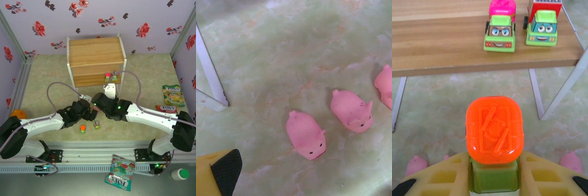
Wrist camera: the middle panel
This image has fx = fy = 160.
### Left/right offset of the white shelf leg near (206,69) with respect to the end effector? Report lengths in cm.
13.9 cm left.

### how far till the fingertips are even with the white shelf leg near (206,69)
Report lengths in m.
Approximately 0.116 m.

